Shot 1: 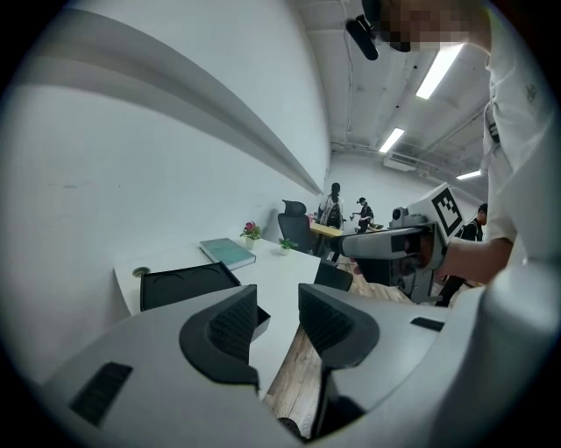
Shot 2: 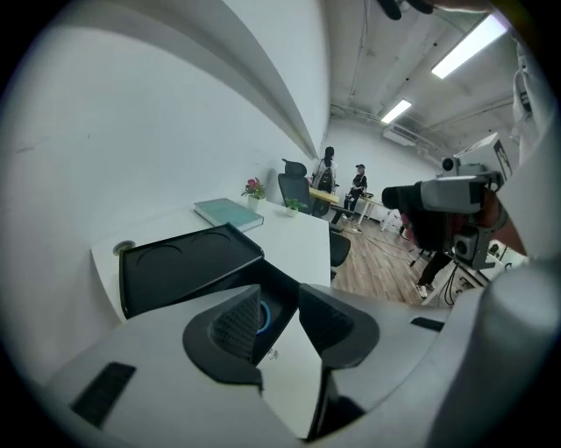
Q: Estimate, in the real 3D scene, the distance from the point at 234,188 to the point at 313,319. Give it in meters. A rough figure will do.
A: 0.8 m
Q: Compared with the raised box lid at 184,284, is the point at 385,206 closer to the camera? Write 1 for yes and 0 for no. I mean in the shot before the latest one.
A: 0
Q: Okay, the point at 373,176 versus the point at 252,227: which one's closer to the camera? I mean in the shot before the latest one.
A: the point at 252,227
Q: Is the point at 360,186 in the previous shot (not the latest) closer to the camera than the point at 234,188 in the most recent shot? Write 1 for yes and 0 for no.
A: 0
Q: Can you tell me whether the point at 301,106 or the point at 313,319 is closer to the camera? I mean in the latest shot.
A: the point at 313,319
